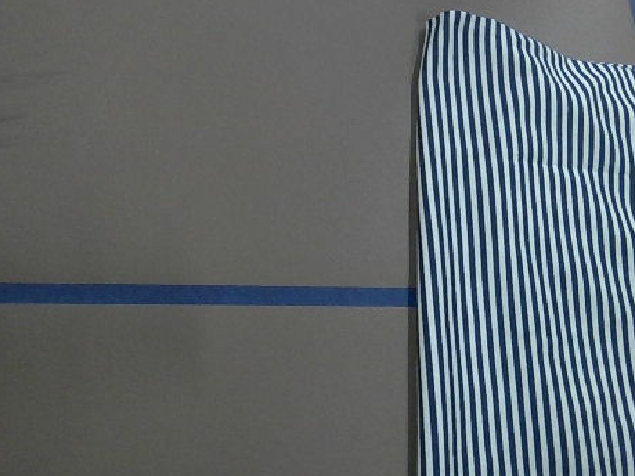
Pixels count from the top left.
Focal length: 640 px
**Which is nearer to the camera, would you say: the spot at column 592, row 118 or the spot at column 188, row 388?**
The spot at column 188, row 388.

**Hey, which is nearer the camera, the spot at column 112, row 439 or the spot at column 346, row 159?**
Closer: the spot at column 112, row 439

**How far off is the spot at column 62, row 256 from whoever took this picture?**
About 31.3 cm from the camera.

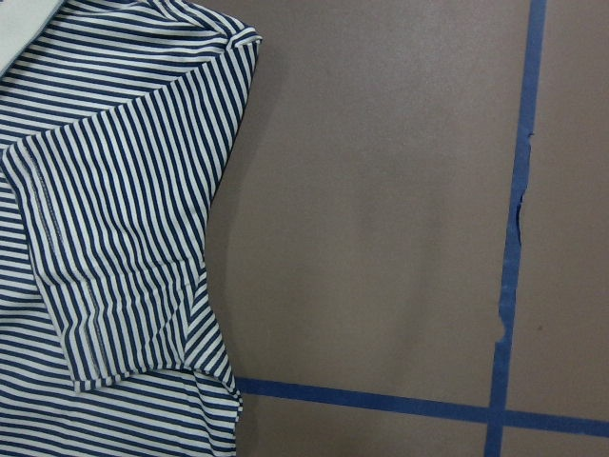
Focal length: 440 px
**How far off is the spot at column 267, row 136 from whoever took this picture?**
About 28.6 cm from the camera.

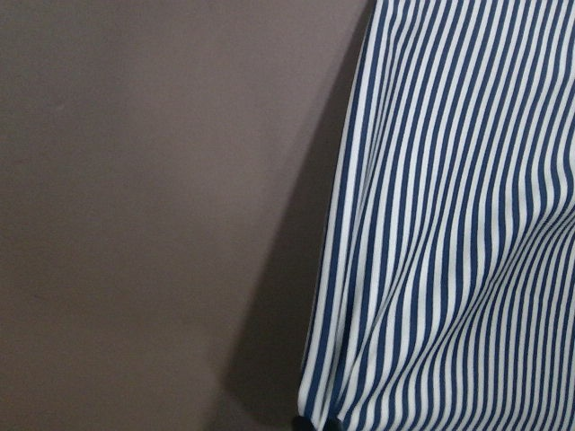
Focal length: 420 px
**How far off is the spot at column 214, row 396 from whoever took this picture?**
About 20.9 cm from the camera.

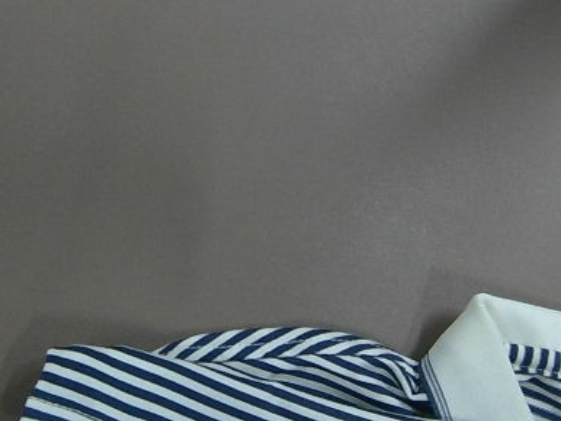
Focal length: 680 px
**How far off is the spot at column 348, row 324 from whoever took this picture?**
About 29.0 cm from the camera.

